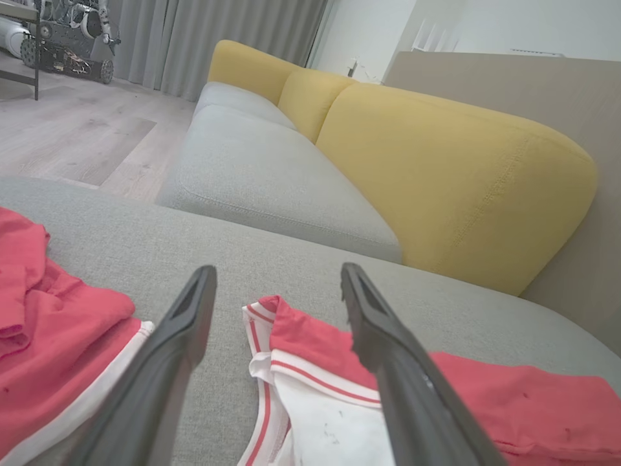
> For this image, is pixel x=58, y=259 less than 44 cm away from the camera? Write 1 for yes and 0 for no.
1
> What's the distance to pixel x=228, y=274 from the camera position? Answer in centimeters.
32 cm
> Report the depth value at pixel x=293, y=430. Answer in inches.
7 in
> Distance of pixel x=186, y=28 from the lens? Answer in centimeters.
303 cm
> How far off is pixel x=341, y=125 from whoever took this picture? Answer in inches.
55 in
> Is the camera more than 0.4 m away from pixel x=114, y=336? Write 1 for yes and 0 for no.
0
